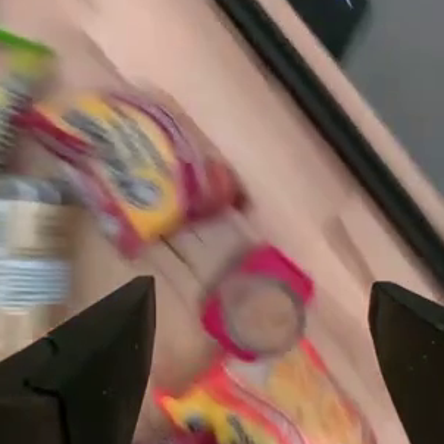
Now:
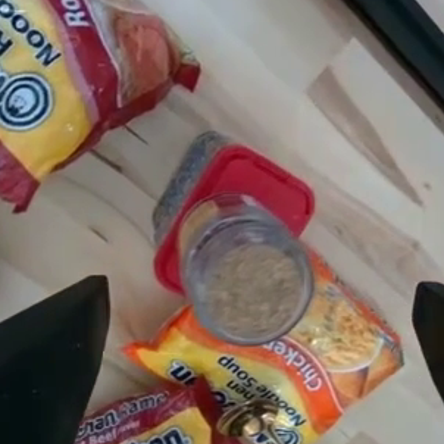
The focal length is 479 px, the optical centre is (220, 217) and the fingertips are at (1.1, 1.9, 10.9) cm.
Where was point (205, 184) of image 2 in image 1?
[244, 266]
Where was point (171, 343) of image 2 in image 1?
[192, 396]
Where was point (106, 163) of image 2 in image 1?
[177, 256]
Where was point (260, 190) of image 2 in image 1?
[280, 274]
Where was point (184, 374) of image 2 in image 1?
[198, 427]
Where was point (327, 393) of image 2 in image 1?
out of view
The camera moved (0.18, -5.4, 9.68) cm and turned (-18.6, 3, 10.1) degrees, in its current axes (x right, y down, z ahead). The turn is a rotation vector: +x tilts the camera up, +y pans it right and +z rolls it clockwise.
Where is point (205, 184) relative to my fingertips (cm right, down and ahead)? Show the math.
Match in image 1: (244, 266)
Lens distortion: small
Corrected for the turn = (244, 266) rotated by (18.6, -3, -10.1) degrees = (213, 106)
Shift in y = 106 − 184 = -78 px
Pixels from centre = 106 − 217 = -111 px
Depth = (focal length × move down − pixels from centre × move ahead) / shift = (479 × (-5.4) − (-111) × 9.68) / (-78) = (-2586.6 − (-1074.48)) / (-78) = -1512.12 / (-78) = 19.4 cm
Right of the camera = (x − centre x) × depth / focal length = (205 − 220) × 19.4 / 479 = -0.6 cm
Down from the camera = (y − centre y) × depth / focal length = (184 − 217) × 19.4 / 479 = -1.3 cm
Offset = (right, down, depth) − fingertips = (-0.6, -1.3, 19.4) − (1.1, 1.9, 10.9) = (-1.7, -3.2, 8.5) cm
Would the fingertips close on that exact spot? no
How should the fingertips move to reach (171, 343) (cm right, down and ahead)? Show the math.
Match in image 1: (192, 396)
Lens distortion: small
Corrected for the turn = (192, 396) rotated by (18.6, -3, -10.1) degrees = (186, 238)
Shift in y = 238 − 343 = -105 px
Pixels from centre = 238 − 217 = 21 px
Depth = (focal length × move down − pixels from centre × move ahead) / shift = (479 × (-5.4) − 21 × 9.68) / (-105) = (-2586.6 − 203.28) / (-105) = -2789.88 / (-105) = 26.6 cm
Right of the camera = (x − centre x) × depth / focal length = (171 − 220) × 26.6 / 479 = -2.7 cm
Down from the camera = (y − centre y) × depth / focal length = (343 − 217) × 26.6 / 479 = 7.0 cm
Offset = (right, down, depth) − fingertips = (-2.7, 7.0, 26.6) − (1.1, 1.9, 10.9) = (-3.8, 5.1, 15.7) cm
Would the fingertips close on that exact spot? no
